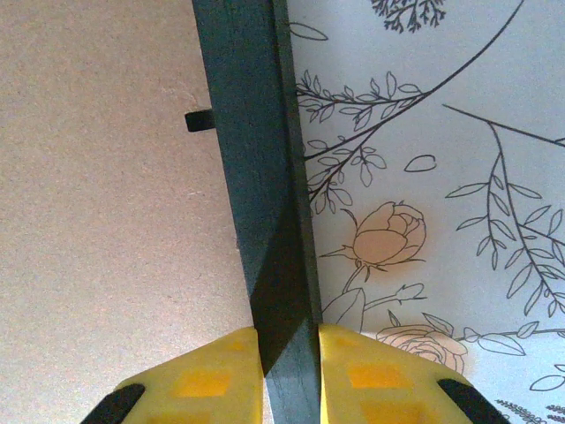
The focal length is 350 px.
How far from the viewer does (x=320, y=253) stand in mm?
93

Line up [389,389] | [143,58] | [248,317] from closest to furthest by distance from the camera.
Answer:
[389,389] < [143,58] < [248,317]

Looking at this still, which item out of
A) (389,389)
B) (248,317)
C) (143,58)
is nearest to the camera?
(389,389)

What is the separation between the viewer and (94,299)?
0.114 meters

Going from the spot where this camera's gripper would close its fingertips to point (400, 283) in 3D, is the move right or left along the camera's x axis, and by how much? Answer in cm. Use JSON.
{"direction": "right", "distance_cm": 2.9}

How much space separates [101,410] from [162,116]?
6.4 centimetres

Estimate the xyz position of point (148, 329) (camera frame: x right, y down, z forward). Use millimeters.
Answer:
(-45, 39, 114)

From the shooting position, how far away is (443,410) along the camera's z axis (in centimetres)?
5.4

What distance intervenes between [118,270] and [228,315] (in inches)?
1.45

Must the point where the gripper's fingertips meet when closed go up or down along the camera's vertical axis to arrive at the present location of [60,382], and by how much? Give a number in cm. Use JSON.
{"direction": "down", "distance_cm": 3.3}

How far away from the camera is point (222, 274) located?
0.329ft

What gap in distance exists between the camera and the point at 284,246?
7.8cm

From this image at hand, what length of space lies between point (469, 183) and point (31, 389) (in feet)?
0.592

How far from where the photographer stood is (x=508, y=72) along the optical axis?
69 millimetres

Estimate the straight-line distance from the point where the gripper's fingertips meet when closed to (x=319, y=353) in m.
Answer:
0.010

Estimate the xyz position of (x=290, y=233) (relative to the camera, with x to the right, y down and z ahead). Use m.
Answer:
(0.001, 0.005, 0.077)

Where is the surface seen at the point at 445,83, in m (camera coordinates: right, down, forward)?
(0.034, -0.027, 0.072)

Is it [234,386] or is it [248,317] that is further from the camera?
[248,317]

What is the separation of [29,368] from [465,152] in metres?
0.174

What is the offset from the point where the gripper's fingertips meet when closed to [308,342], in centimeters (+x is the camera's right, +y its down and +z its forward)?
(0.5, -0.3, -0.8)

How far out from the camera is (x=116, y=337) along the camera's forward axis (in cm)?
11.9

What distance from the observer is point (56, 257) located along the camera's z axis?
0.111 metres

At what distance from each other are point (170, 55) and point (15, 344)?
0.130 m

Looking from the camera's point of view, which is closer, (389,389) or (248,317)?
(389,389)

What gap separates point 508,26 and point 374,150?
0.114 feet

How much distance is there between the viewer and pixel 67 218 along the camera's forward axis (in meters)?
0.104
